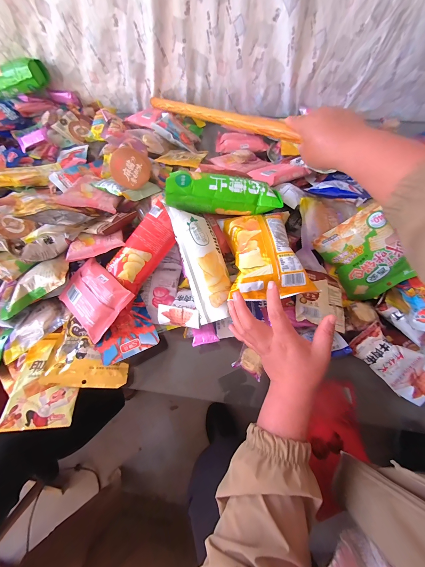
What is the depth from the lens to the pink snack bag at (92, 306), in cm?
41.4
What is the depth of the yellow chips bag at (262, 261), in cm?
38.4
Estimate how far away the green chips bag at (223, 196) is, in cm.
40.2
